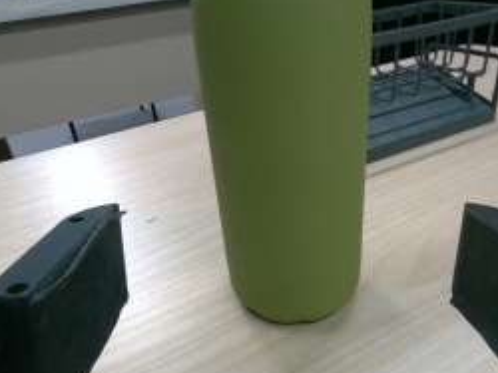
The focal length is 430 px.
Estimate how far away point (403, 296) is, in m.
0.234
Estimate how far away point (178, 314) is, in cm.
23.8
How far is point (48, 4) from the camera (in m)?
1.312
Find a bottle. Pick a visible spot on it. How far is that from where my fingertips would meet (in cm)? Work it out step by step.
Where the fingertips would meet: pixel (291, 224), depth ≈ 11.4 cm
Bottle: pixel (285, 136), depth ≈ 16.9 cm
Forward = object depth − fingertip depth = 16.9 − 11.4 = 5.5 cm
Right of the fingertips ≈ 0.2 cm
Down from the fingertips ≈ -3.0 cm
Distance = √(forward² + right² + down²) = √(5.5² + 0.2² + (-3.0)²) = 6.3 cm
